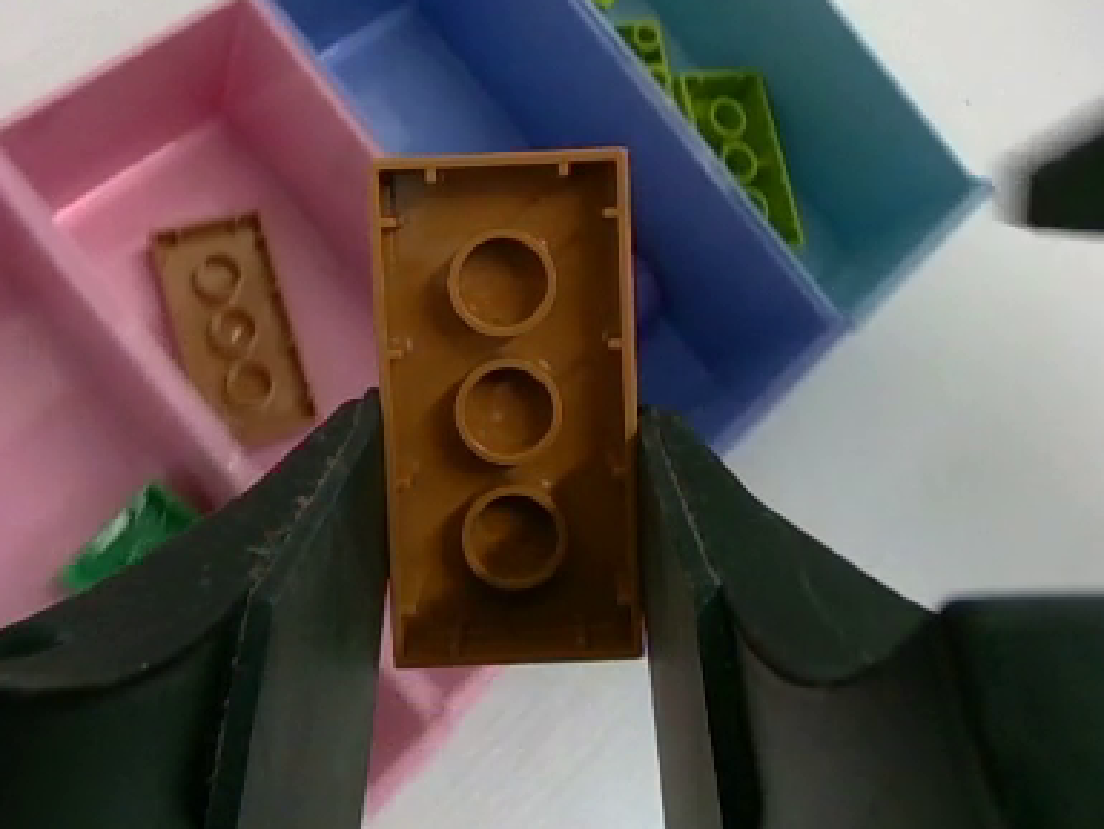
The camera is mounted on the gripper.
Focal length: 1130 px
Along the camera's depth axis, is the green brick at (724, 101) farther or closer than the orange brick at (503, 253)?
A. closer
B. farther

B. farther

Fingers open to 1.4 cm. Is the orange brick at (503, 253) too wide for them?
A. Yes
B. No

A. Yes

Going by the photo, to move the orange brick at (503, 253) to where the green brick at (724, 101) is, would you go right or left?
A. left
B. right

B. right

Direction in the image for moving the orange brick at (503, 253) to the green brick at (724, 101)? Pick up or down.
A. up
B. down

A. up

